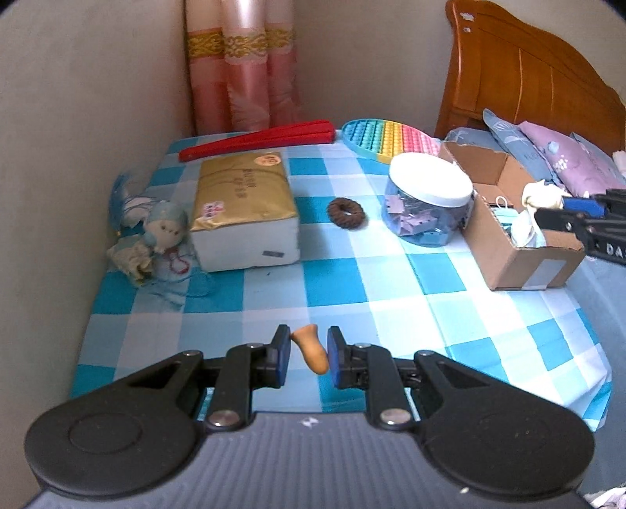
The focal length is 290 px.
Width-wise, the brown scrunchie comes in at 4.6 cm.
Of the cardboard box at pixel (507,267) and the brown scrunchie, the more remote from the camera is the brown scrunchie.
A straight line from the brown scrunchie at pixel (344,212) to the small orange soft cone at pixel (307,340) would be 23.2 cm long.
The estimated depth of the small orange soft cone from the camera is 14.3 cm.
